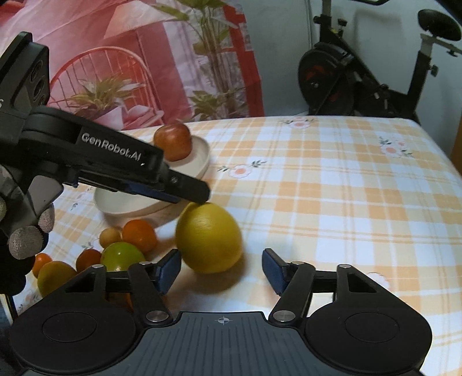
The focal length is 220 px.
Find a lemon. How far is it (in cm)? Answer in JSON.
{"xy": [207, 234], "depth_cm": 13.8}
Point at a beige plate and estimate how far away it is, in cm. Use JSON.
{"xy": [111, 202], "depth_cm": 30.7}
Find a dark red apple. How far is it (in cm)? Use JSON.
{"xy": [172, 138], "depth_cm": 31.6}
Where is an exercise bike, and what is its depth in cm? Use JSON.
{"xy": [335, 81], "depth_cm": 92.4}
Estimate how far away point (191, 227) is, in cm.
14.2
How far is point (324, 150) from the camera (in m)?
0.28
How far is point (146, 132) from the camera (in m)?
0.52
